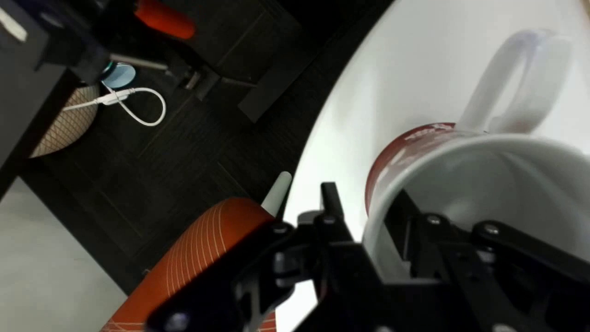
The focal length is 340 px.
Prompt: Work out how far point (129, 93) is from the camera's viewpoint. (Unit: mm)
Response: That's 1029 millimeters.

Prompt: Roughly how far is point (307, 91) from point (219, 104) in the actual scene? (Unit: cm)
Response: I'd say 26 centimeters.

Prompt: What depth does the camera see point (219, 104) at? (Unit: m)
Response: Roughly 0.98 meters from the viewpoint.

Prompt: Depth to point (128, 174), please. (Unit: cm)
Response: I'd say 109 centimeters.

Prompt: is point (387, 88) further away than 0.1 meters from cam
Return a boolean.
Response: true

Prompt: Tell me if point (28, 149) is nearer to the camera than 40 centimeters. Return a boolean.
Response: true

